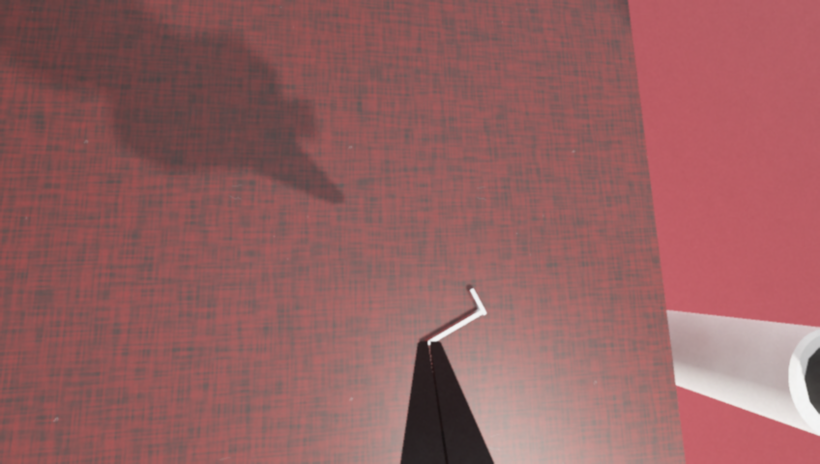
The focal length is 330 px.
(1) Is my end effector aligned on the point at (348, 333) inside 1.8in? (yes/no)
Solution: no
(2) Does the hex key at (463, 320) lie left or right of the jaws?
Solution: right
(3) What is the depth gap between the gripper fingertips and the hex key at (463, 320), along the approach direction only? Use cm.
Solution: 10.2
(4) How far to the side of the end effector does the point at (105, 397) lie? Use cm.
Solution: 22.0 left
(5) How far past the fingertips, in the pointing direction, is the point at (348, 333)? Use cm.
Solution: 9.4
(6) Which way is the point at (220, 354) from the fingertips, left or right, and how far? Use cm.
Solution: 14.6 left
